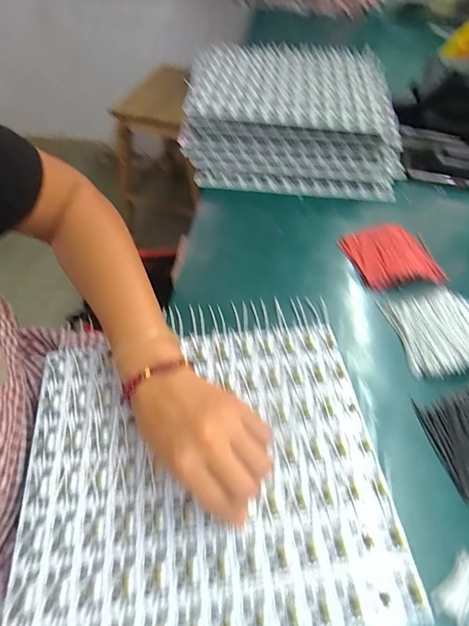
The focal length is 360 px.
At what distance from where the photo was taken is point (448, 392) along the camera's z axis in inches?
13.68

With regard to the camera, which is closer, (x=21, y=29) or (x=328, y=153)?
(x=328, y=153)

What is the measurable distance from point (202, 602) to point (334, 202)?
1.606ft

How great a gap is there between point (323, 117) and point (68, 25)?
57.19 inches

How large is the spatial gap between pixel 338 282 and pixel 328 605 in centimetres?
30.9

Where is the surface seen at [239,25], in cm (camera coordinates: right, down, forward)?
(1.3, -77.1, 97.6)

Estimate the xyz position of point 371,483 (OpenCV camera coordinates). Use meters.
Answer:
(0.115, 0.143, 0.306)

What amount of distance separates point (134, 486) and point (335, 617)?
172mm

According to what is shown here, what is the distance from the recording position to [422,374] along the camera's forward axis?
1.197 feet

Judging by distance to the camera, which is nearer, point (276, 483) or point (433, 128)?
point (276, 483)

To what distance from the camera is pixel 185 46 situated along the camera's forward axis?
1171 mm

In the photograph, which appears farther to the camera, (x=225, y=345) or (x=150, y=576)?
(x=225, y=345)

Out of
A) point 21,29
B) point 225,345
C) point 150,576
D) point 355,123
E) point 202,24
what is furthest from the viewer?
point 21,29

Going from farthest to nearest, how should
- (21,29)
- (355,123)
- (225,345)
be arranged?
(21,29) > (355,123) > (225,345)

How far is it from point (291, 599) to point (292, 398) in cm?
15.1

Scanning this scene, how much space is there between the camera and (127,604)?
252 mm

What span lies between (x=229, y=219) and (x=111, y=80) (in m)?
1.330

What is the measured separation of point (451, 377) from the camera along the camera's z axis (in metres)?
0.357

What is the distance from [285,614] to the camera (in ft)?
0.831

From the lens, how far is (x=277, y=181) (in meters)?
0.538

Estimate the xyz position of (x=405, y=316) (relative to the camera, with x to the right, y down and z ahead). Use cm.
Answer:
(18.7, 0.3, 39.5)

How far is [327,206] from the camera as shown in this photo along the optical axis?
0.528 m

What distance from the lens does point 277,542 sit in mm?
278
